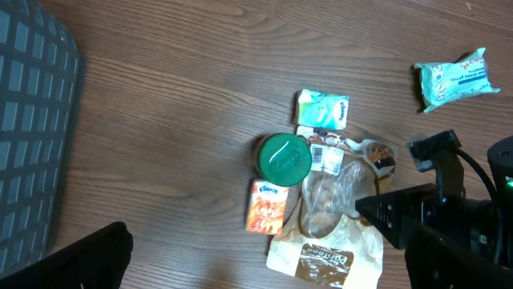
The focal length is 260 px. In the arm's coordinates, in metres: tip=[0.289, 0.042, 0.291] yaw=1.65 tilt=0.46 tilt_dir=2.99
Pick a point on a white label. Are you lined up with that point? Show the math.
White label: at (326, 155)
Where the gripper would land: (233, 166)
Gap right in the image: about 0.143 m
Gap up in the image: about 0.018 m
Image right, in the arm's axes = (cos(yaw), sin(yaw)) = (cos(1.65), sin(1.65)) = (-0.079, 0.997)
Image up, in the arm's axes = (-sin(yaw), cos(yaw)) = (-0.997, -0.079)
Move = gap right * image right + gap up * image up = 0.143 * (-0.079, 0.997) + 0.018 * (-0.997, -0.079) = (-0.029, 0.141) m
Goal = tip + move = (0.289, 0.042) + (-0.029, 0.141) = (0.260, 0.183) m
Length of the move = sqrt((-0.029)^2 + 0.141^2) = 0.144 m
Lined up (within 0.02 m)? 0.144 >= 0.02, so no
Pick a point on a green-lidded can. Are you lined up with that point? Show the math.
Green-lidded can: at (282, 149)
Where the gripper would land: (233, 166)
Gap right in the image: about 0.055 m
Gap up in the image: about 0.028 m
Image right, in the arm's axes = (cos(yaw), sin(yaw)) = (cos(1.65), sin(1.65)) = (-0.079, 0.997)
Image up, in the arm's axes = (-sin(yaw), cos(yaw)) = (-0.997, -0.079)
Move = gap right * image right + gap up * image up = 0.055 * (-0.079, 0.997) + 0.028 * (-0.997, -0.079) = (-0.032, 0.053) m
Goal = tip + move = (0.289, 0.042) + (-0.032, 0.053) = (0.257, 0.095) m
Length of the move = sqrt((-0.032)^2 + 0.053^2) = 0.062 m
Lined up (within 0.02 m)? 0.062 >= 0.02, so no
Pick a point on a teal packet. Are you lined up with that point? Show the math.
Teal packet: at (453, 81)
Where the gripper would land: (233, 166)
Gap right in the image: about 0.329 m
Gap up in the image: about 0.131 m
Image right, in the arm's axes = (cos(yaw), sin(yaw)) = (cos(1.65), sin(1.65)) = (-0.079, 0.997)
Image up, in the arm's axes = (-sin(yaw), cos(yaw)) = (-0.997, -0.079)
Move = gap right * image right + gap up * image up = 0.329 * (-0.079, 0.997) + 0.131 * (-0.997, -0.079) = (-0.157, 0.318) m
Goal = tip + move = (0.289, 0.042) + (-0.157, 0.318) = (0.132, 0.360) m
Length of the move = sqrt((-0.157)^2 + 0.318^2) = 0.355 m
Lined up (within 0.02 m)? 0.355 >= 0.02, so no
